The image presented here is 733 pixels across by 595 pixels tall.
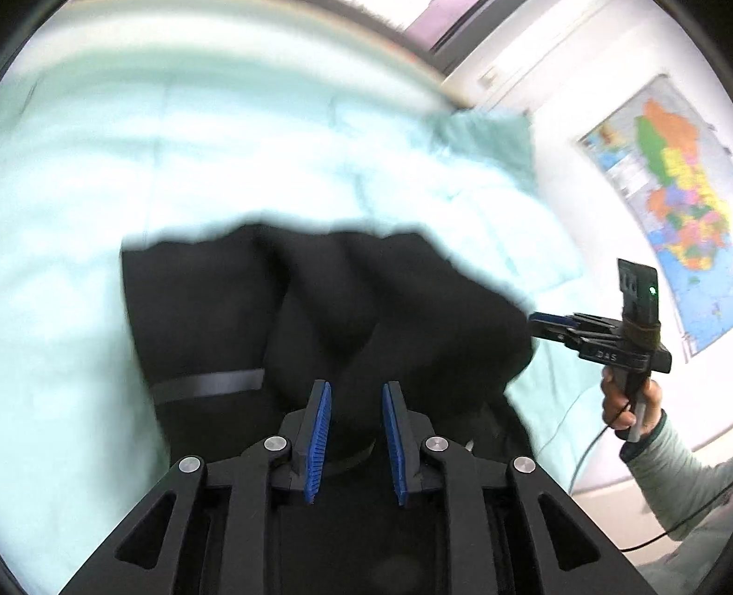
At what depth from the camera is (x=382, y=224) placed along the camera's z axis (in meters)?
0.499

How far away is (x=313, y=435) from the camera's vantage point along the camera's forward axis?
78mm

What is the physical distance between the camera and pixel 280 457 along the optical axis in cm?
6.7

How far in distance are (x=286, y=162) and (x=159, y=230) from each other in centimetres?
24.9

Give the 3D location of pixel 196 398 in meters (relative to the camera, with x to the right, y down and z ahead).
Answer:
(-0.107, 0.062, 0.152)

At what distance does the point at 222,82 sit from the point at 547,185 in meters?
1.090

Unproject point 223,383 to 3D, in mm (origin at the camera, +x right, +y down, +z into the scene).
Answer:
(-93, 55, 166)

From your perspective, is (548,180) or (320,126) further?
(548,180)

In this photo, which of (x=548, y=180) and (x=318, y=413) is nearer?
(x=318, y=413)

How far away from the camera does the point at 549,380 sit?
56.7cm

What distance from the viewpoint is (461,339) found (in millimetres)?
173

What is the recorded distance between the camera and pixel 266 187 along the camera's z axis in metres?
0.383

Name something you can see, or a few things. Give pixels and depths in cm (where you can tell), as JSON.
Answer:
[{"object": "pale mint bedsheet", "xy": [86, 228]}, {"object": "light sleeve", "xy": [682, 479]}, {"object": "coloured map", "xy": [677, 191]}, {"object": "black garment", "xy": [319, 303]}, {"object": "grey strip", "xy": [207, 384], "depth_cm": 15.9}]

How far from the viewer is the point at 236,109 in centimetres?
42.0

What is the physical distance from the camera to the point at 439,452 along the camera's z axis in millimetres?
70

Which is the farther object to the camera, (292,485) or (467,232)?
(467,232)

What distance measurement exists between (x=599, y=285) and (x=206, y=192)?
1.152 metres

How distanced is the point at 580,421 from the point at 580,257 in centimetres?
49.6
